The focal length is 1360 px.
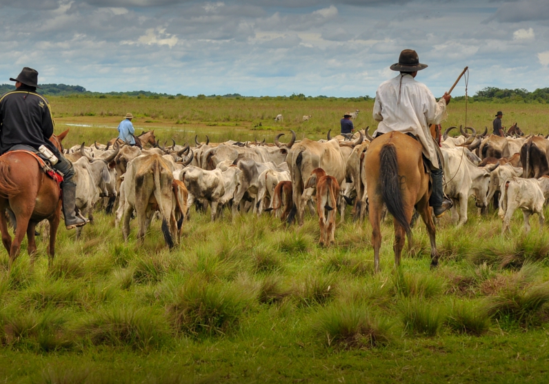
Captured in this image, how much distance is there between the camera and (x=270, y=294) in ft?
48.1

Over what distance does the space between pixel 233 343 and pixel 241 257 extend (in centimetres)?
605

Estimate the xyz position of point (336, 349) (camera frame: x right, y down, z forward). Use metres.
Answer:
(0.53, 1.34, 11.55)

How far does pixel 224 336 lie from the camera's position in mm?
12376

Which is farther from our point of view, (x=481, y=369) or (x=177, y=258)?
(x=177, y=258)

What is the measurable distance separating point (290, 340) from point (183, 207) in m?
9.75

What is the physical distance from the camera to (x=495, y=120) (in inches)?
2171

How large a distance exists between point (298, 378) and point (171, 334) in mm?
2203

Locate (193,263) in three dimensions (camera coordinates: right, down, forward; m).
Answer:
(-0.99, 0.88, 16.52)

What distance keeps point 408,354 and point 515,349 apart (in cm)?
93

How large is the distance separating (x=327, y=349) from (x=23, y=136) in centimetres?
640

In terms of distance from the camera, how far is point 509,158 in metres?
34.1

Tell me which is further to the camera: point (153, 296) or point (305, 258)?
point (305, 258)

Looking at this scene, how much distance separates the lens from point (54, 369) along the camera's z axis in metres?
9.83

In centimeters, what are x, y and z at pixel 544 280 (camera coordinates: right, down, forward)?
(302, 100, 1522)

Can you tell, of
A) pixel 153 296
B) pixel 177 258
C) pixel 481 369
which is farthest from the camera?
pixel 177 258

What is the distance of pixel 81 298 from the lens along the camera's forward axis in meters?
14.2

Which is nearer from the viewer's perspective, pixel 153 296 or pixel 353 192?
pixel 153 296

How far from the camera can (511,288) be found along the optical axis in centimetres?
1337

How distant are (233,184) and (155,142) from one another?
18412 millimetres

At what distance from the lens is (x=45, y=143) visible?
1700 centimetres

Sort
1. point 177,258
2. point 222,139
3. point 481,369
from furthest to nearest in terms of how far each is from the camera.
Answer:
point 222,139 > point 177,258 > point 481,369

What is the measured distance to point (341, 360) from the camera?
11.0 metres
